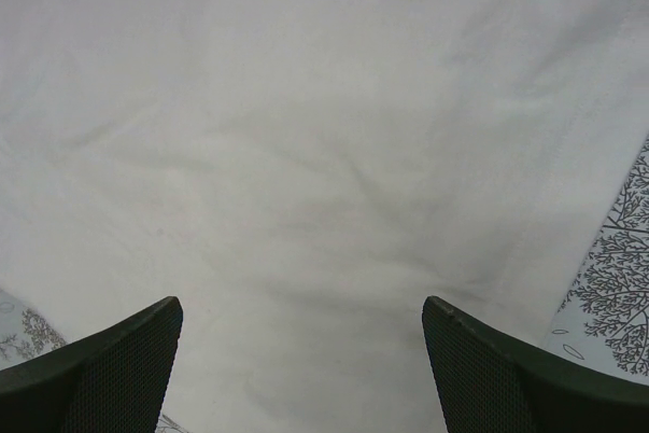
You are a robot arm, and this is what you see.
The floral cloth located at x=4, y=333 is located 0.315 m from the end effector's fingertips.
